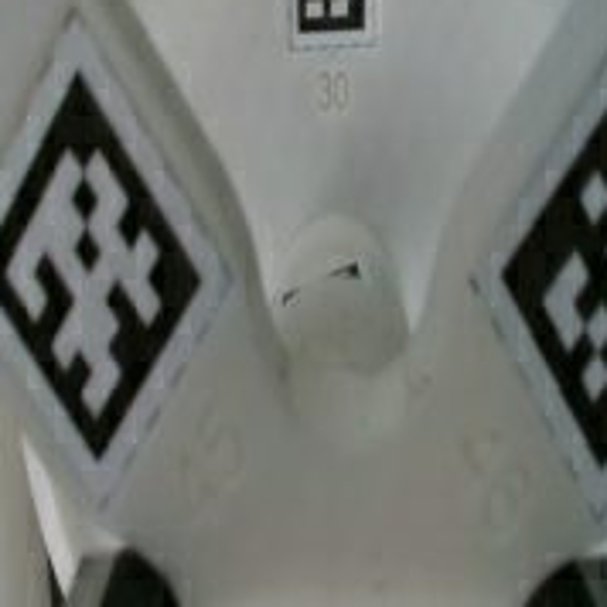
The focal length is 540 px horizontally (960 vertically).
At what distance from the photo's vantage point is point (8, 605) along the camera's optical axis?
0.586 ft

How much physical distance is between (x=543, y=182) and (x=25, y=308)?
5.7 cm

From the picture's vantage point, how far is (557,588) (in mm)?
68

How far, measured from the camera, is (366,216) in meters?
0.158

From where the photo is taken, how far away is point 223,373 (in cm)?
6.3

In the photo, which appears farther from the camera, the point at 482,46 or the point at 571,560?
the point at 482,46

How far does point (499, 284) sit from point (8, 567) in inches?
6.92

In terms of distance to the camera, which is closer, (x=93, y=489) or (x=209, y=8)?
(x=93, y=489)

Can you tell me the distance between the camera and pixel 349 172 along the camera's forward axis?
157 millimetres

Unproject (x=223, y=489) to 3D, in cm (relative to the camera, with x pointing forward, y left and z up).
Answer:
(6.7, 1.0, -1.3)

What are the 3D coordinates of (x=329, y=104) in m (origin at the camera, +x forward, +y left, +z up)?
(0.161, -0.008, 0.034)

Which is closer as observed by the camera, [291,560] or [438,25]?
[291,560]

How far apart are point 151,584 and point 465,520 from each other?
0.040m

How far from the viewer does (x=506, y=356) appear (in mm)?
60

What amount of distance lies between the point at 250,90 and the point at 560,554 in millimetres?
112

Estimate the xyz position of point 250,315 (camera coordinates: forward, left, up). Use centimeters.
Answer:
(6.2, 0.6, -0.1)

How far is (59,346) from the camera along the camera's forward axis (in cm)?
6.1

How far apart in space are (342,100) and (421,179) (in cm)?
2.7

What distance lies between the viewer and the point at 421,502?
2.61 inches

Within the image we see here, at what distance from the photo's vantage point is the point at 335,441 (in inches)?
2.60

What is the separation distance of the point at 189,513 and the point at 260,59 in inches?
4.06
